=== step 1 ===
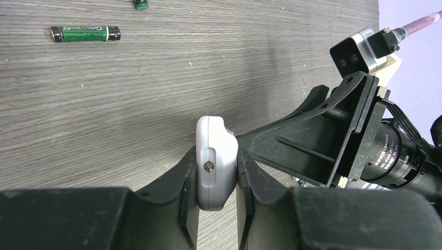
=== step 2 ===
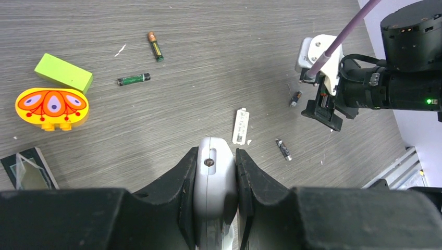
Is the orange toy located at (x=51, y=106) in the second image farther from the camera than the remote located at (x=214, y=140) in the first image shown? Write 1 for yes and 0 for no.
1
